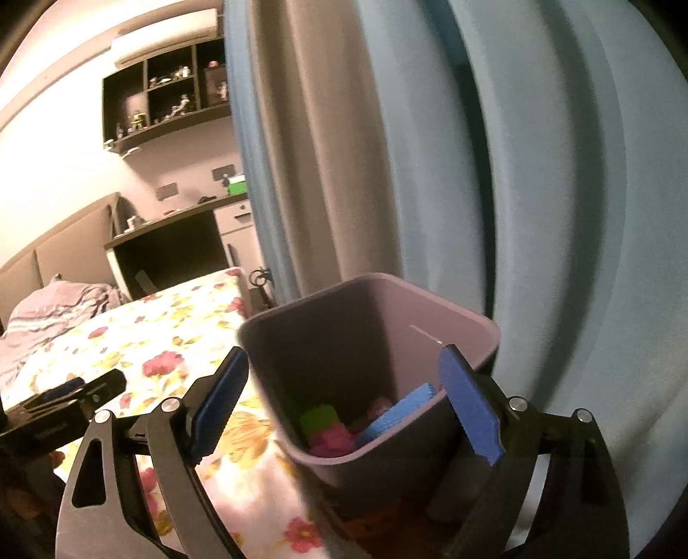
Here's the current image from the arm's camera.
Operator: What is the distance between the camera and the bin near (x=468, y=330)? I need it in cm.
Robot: 27.2 cm
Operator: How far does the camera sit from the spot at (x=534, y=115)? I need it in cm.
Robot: 11.4 cm
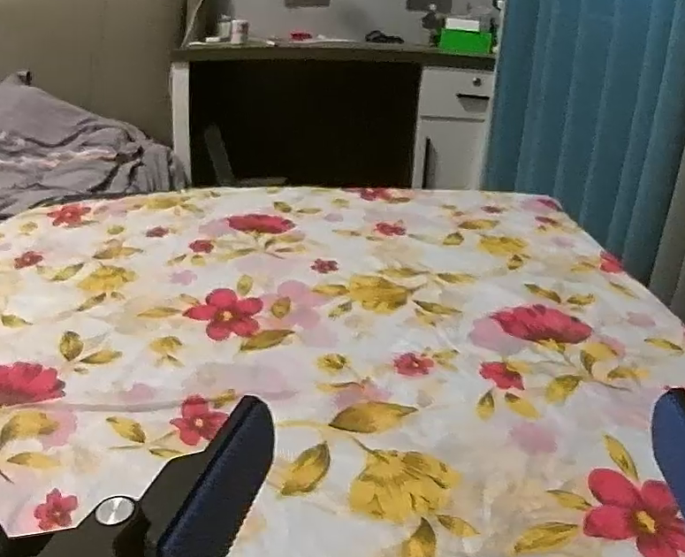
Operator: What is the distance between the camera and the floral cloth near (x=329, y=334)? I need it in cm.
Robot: 43.1 cm
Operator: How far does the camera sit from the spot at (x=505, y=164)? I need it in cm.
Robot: 135.9 cm
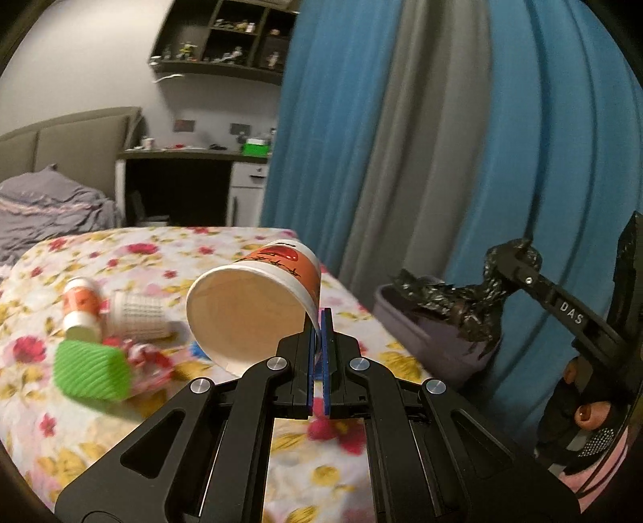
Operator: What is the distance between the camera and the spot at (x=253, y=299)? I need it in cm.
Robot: 14.7 cm
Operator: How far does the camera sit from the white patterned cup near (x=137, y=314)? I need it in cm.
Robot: 22.1 cm
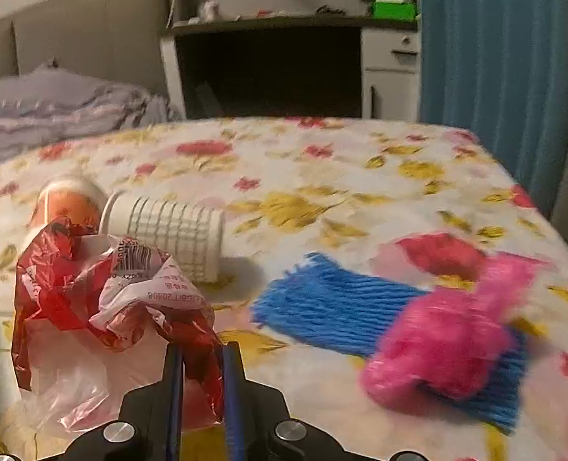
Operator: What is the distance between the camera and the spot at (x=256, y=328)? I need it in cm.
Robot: 23.7 cm
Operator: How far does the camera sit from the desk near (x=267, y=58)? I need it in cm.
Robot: 149.6 cm
